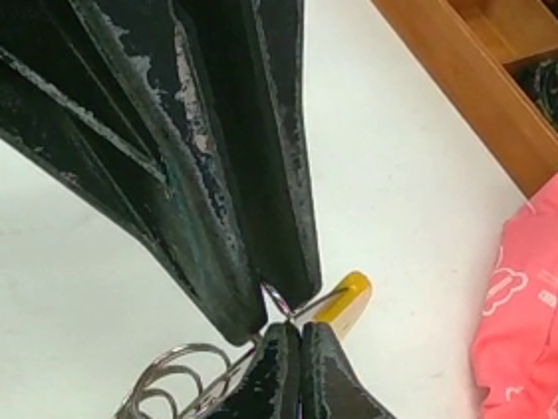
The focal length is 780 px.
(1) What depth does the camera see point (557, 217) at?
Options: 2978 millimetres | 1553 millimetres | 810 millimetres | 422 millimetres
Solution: 422 millimetres
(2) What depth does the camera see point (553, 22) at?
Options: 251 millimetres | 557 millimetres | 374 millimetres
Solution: 557 millimetres
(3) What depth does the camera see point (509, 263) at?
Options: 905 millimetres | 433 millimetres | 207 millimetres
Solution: 433 millimetres
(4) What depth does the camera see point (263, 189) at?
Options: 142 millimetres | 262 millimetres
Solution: 142 millimetres
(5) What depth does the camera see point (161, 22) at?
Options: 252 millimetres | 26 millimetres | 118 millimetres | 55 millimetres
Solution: 118 millimetres
